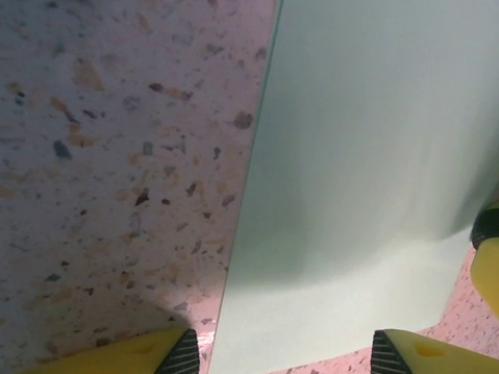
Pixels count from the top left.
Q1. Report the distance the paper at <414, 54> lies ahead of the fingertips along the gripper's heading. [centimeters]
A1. 2.8 cm

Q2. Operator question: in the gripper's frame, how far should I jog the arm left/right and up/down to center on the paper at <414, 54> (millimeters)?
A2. 29 mm right / 60 mm up

